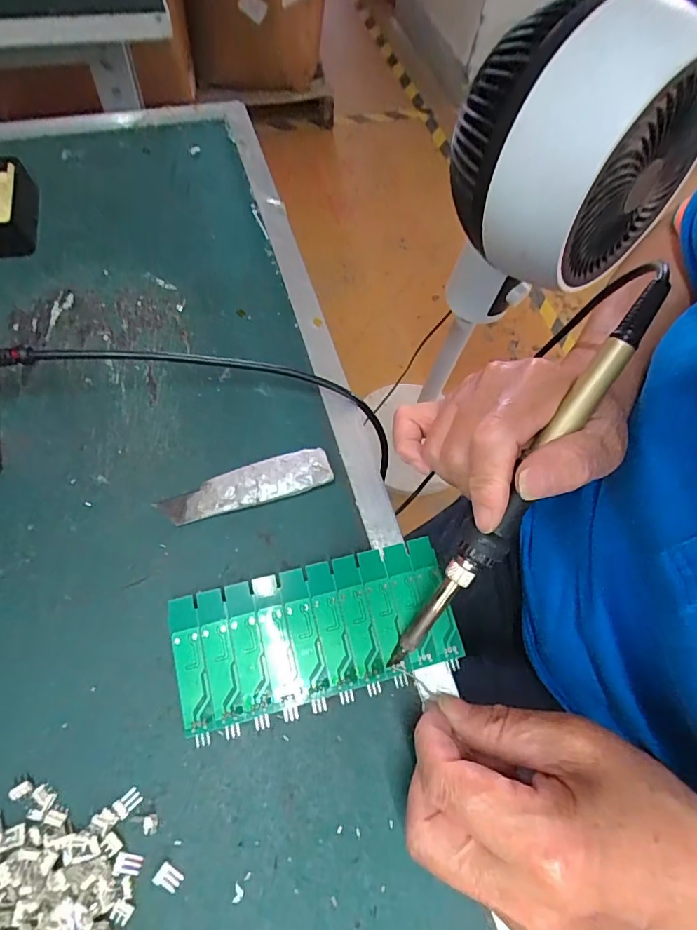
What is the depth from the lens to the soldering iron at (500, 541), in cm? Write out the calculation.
Opposite edges: (646, 263), (389, 667)
Actual size across the view ≈ 21.9 cm
Apparent size = √((646 - 389)² + (667 - 263)²) = 479 px
Focal length ≈ 490 px
Depth = focal length × actual size / apparent size = 490 × 21.9 / 479 = 22.4 cm
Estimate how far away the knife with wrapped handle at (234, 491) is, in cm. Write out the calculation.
Opposite edges: (163, 512), (328, 462)
Actual size across the view ≈ 9.9 cm
Apparent size = √((328 - 163)² + (512 - 462)²) = 172 px
Depth = focal length × actual size / apparent size = 490 × 9.9 / 172 = 28.2 cm
